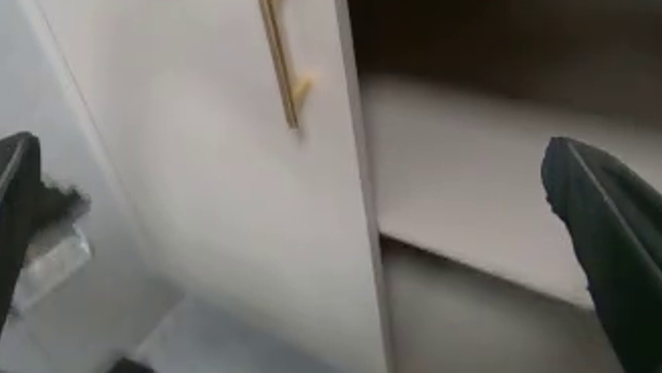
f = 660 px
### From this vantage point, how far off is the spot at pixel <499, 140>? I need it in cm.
Depth: 71.3 centimetres.

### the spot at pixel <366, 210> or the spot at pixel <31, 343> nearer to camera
The nearer one is the spot at pixel <366, 210>.

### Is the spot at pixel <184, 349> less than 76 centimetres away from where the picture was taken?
no

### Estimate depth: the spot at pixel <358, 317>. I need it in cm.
Its depth is about 74.5 centimetres.

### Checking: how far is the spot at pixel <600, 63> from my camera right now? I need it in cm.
78.2 centimetres, roughly.

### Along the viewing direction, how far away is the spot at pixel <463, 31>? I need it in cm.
Somewhere near 84.8 centimetres.

